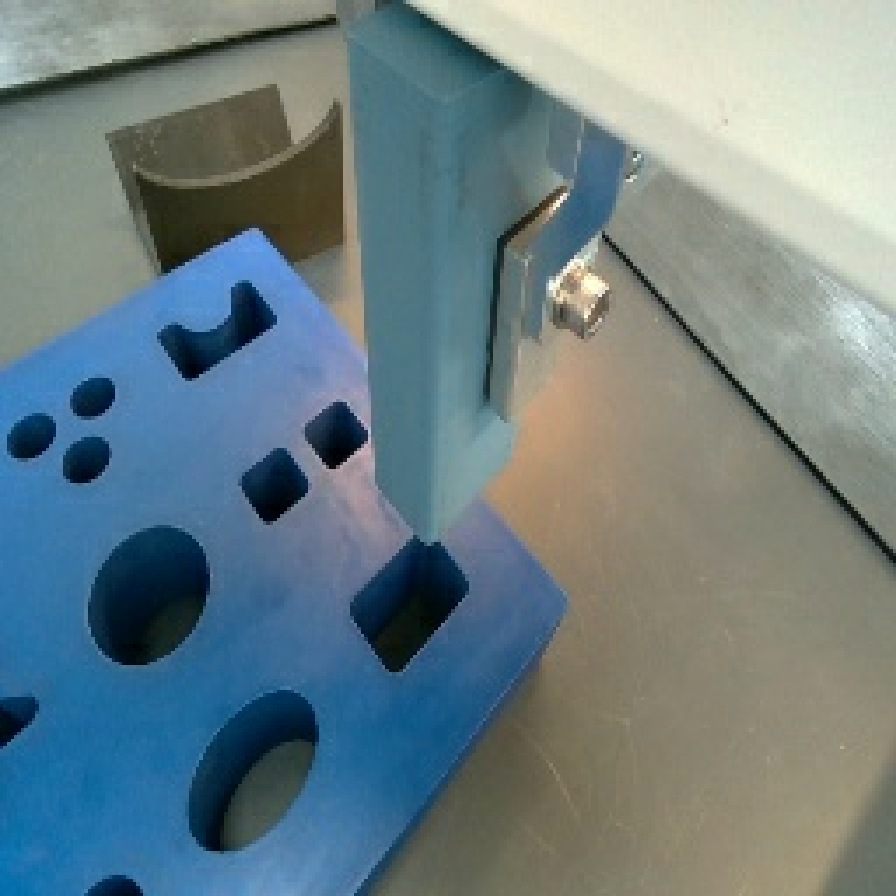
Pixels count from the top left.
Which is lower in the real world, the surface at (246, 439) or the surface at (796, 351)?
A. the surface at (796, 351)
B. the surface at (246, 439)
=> A.
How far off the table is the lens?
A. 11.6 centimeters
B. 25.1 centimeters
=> B.
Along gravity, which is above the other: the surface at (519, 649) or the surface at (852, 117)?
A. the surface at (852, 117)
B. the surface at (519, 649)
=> A.
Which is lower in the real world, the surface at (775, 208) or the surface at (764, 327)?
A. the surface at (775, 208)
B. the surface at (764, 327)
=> B.
